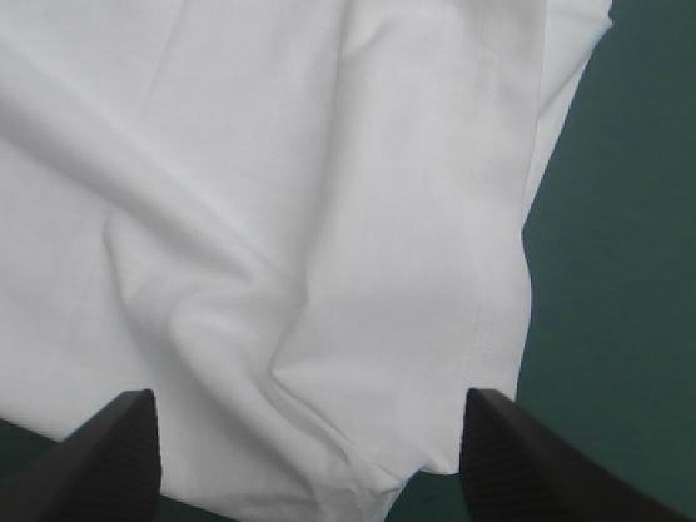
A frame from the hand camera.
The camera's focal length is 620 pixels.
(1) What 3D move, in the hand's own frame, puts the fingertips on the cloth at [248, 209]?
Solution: left by 2.3 cm, up by 0.6 cm, forward by 14.7 cm
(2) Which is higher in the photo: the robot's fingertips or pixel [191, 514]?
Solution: the robot's fingertips
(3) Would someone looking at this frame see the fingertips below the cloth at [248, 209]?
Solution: yes
